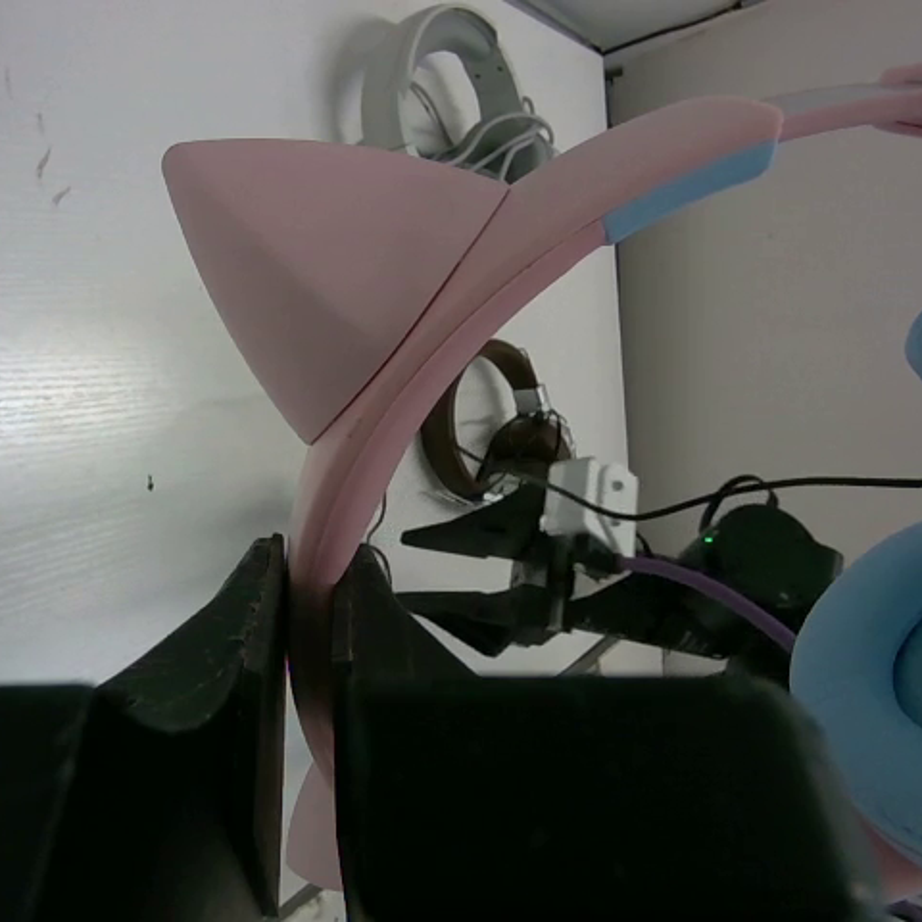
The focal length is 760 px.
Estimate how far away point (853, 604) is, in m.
0.17
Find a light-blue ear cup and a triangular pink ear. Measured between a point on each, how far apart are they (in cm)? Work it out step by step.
Light-blue ear cup: at (874, 657), depth ≈ 16.3 cm
Triangular pink ear: at (325, 244), depth ≈ 10.6 cm
Gap in the image plane ≈ 13.9 cm
Depth gap = 16.3 − 10.6 = 5.7 cm
Straight-line distance = √(gap in the image plane² + depth gap²) = √(13.9² + 5.7²) = 15.0 cm
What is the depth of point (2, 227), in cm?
36.8
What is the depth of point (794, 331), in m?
0.94
